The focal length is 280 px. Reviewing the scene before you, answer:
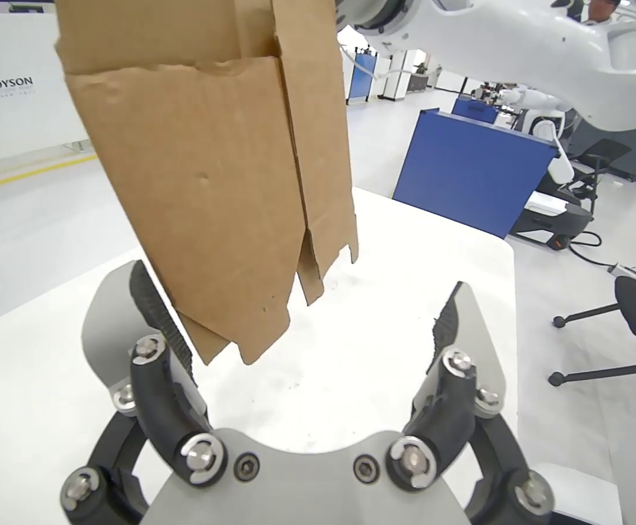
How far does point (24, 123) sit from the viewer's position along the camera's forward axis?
1.882 metres

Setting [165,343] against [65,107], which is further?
[65,107]

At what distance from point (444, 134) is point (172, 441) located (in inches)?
63.63

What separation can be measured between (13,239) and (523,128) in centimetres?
341.2

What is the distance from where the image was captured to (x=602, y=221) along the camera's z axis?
2946 mm

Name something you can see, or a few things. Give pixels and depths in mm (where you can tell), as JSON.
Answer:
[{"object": "table", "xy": [428, 246], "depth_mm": 602}, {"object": "carton", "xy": [203, 160]}]

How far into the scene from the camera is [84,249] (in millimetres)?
1384

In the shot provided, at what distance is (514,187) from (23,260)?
2398mm

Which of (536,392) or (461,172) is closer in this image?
(536,392)

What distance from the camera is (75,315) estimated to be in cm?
33.5

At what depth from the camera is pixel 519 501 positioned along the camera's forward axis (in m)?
0.061

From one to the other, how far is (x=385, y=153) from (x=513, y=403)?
3658mm

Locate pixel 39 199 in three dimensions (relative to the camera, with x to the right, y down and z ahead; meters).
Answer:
(-1.774, -0.405, 1.634)

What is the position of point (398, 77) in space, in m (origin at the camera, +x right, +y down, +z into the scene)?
(1.772, -4.084, 6.297)

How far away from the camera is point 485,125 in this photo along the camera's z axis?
1341mm

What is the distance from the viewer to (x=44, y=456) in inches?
8.26

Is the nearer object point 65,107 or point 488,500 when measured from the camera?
point 488,500

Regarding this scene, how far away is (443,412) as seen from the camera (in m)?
0.072
